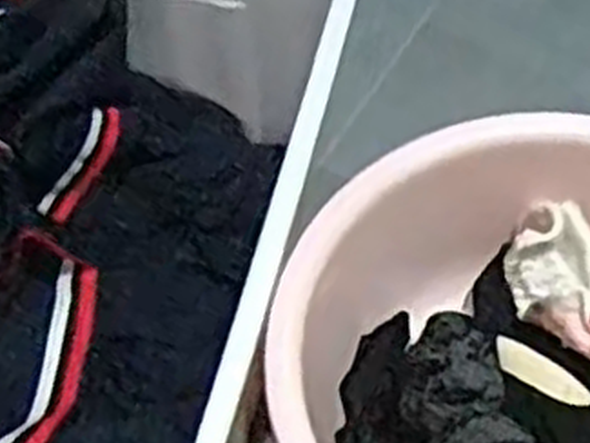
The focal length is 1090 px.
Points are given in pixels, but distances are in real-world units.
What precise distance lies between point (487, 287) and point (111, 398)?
0.315m

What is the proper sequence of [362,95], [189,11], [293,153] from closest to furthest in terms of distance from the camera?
[293,153]
[189,11]
[362,95]

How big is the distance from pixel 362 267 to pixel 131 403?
19.3 centimetres

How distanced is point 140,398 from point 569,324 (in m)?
0.307

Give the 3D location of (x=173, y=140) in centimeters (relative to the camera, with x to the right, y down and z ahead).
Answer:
(-9.1, -6.0, 83.3)

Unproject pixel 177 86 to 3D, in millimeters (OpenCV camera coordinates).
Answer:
(-87, -99, 822)

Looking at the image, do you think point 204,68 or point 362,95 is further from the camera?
point 362,95

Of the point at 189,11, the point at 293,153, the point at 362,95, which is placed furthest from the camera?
the point at 362,95

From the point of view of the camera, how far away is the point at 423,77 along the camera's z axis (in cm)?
100.9

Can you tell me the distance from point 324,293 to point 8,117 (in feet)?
0.838

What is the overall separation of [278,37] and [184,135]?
0.344 ft

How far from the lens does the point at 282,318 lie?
28.24 inches

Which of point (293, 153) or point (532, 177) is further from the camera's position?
point (532, 177)

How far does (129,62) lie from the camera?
2.630ft

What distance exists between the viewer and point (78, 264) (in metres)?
0.828

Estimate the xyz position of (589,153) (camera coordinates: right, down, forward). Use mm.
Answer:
(213, -49, 785)

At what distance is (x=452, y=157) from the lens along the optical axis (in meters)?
0.778

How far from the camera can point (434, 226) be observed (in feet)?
2.674

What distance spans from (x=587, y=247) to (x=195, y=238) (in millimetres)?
298

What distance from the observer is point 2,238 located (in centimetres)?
79.6

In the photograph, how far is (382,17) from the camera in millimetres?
1024

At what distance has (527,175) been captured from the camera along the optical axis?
0.818 metres
